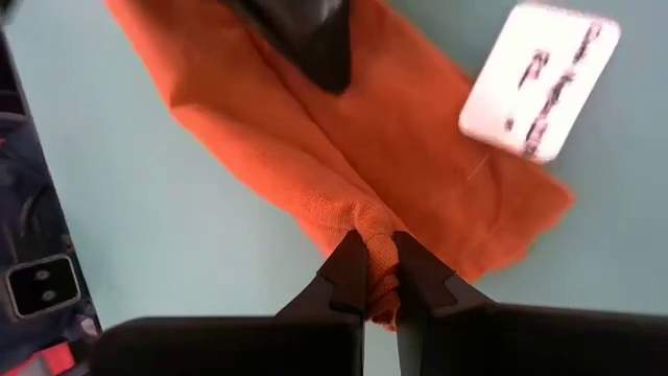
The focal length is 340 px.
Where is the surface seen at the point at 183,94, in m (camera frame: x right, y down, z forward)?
(-0.066, -0.041, 0.143)

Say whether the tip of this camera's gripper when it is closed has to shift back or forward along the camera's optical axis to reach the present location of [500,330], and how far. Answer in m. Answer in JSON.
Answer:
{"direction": "back", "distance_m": 0.069}

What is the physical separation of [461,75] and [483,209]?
0.188 ft

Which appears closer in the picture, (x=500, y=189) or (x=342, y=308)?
(x=342, y=308)

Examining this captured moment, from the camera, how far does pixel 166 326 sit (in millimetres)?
34

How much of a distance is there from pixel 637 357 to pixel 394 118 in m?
0.129

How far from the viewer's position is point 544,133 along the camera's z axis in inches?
4.98

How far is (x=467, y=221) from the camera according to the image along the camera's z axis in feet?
0.464

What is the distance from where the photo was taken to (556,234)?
0.461 ft

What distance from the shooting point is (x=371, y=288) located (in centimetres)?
8.5

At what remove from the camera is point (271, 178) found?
124 mm

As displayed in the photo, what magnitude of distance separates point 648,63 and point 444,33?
0.254 feet

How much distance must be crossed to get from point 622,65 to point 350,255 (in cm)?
12.9

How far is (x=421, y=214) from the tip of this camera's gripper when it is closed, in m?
0.048

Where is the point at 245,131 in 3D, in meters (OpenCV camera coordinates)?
(-0.038, -0.024, 0.137)

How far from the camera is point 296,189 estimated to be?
0.117 meters

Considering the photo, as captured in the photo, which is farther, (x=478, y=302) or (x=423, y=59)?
(x=423, y=59)

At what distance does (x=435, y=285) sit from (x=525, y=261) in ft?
0.326

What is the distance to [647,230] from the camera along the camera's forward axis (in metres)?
0.128

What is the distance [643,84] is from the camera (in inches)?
4.86

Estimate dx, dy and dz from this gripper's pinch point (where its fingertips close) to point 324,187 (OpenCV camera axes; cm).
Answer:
(-1.5, -1.9, 0.7)

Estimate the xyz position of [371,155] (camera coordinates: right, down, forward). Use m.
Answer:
(0.016, -0.016, 0.157)

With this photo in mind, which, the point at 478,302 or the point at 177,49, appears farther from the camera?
the point at 177,49

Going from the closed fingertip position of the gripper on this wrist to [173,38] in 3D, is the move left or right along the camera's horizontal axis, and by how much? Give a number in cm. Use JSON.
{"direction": "left", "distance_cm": 8.4}
